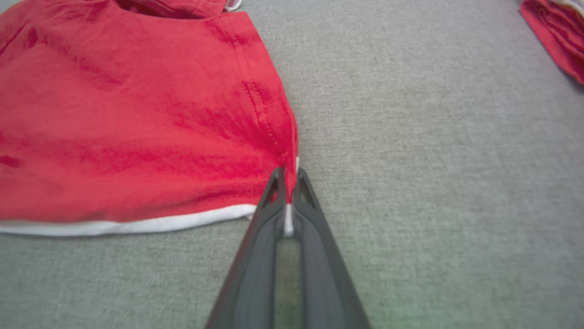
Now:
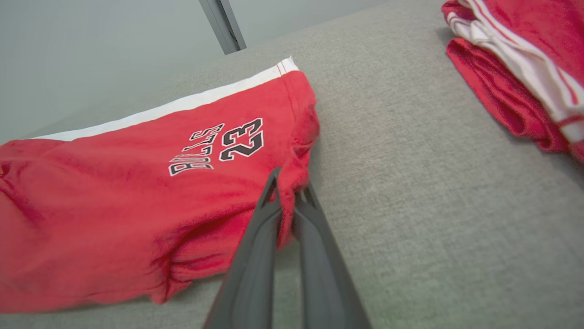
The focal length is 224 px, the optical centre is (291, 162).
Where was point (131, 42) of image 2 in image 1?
out of view
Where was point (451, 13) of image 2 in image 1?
out of view
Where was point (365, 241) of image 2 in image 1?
[418, 142]
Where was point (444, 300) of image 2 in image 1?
[495, 202]
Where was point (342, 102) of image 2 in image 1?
[406, 28]
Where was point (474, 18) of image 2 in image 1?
out of view
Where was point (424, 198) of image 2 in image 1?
[485, 118]
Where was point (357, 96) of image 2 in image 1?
[422, 25]
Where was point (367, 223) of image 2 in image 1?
[422, 129]
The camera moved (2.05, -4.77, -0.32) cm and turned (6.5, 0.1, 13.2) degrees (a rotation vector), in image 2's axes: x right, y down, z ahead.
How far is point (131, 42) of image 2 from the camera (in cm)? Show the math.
Match in image 1: out of view, so can't triangulate
Depth ≈ 55.0 cm
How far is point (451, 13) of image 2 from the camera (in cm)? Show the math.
Match in image 1: out of view, so can't triangulate
Depth ≈ 17.7 cm
